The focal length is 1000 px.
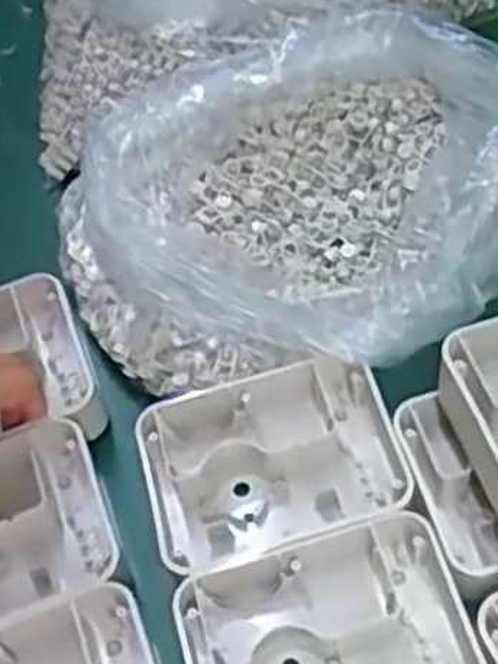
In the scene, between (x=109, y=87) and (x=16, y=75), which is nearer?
(x=109, y=87)

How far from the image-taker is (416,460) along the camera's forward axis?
1.628 ft

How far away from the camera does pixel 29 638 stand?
0.481m

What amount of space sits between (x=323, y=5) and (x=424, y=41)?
0.289 ft

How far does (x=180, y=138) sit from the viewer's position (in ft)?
2.009

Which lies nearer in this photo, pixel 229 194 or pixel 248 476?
pixel 248 476

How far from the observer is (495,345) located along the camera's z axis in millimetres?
504

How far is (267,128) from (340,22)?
8.1cm

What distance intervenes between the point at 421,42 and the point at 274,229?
0.146 m

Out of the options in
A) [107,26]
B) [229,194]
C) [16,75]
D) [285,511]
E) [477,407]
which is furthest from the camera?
[16,75]

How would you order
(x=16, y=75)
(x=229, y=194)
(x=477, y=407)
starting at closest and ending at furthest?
(x=477, y=407)
(x=229, y=194)
(x=16, y=75)

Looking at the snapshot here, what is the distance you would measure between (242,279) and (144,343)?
73mm

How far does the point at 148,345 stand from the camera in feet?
1.865

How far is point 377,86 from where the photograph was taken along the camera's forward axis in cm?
63.4

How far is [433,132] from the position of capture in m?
0.623

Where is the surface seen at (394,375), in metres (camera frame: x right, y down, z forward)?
(0.077, 0.023, 0.524)

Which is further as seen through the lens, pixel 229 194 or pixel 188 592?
pixel 229 194

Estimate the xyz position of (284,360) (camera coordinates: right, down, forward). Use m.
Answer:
(0.020, 0.016, 0.542)

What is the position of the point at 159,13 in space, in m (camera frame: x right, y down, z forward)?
(-0.056, -0.200, 0.622)

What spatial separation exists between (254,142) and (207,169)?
0.132ft

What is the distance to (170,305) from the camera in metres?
0.551

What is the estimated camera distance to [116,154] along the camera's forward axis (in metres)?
0.611

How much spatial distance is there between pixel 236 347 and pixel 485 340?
0.135 metres
